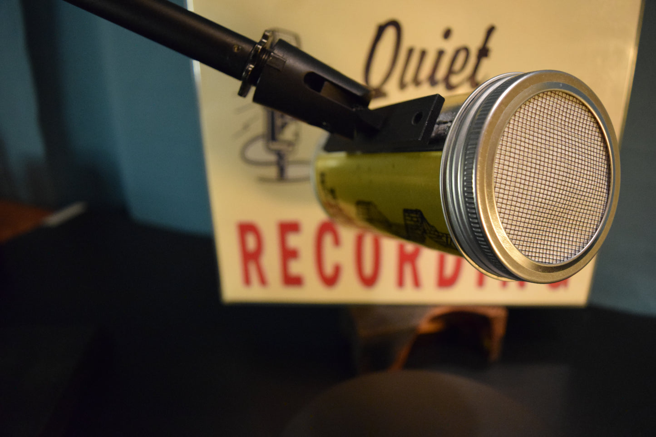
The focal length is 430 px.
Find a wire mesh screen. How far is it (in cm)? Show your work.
Position in the image: (552, 177)
Edges: (548, 262), (555, 92)
Size in the image = √((555 − 548)² + (262 − 92)²) = 170 px
Actual size ≈ 6.1 cm
Depth = focal length × actual size ÷ size in the image = 430 × 6.1 ÷ 170 = 15.4 cm
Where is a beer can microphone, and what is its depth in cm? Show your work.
Position in the image: (491, 180)
Edges: (318, 196), (617, 167)
Size in the image = √((617 − 318)² + (196 − 167)²) = 300 px
Actual size ≈ 10.8 cm
Depth = focal length × actual size ÷ size in the image = 430 × 10.8 ÷ 300 = 15.5 cm
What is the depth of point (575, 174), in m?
0.16
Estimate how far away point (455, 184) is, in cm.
14.8
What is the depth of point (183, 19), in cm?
17.1
